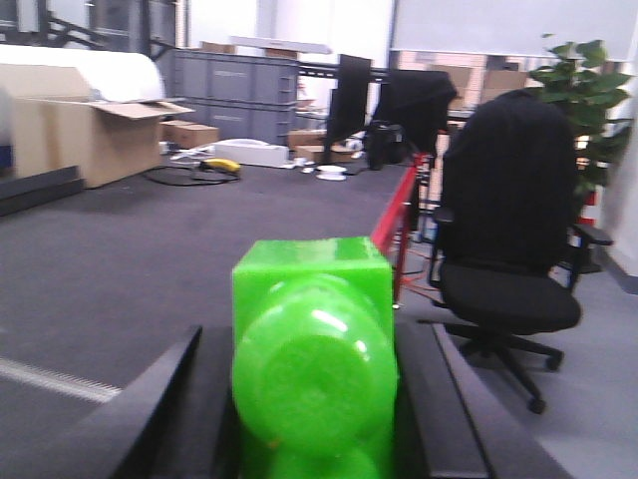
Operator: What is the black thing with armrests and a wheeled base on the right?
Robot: An office chair
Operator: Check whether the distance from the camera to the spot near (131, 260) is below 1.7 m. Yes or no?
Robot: yes
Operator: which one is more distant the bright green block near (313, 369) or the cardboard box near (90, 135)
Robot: the cardboard box
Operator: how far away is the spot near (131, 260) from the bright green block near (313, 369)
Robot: ~0.98 m
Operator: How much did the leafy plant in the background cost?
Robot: Can't tell from the photo
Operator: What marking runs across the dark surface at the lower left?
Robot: A pale, straight line runs diagonally across it.
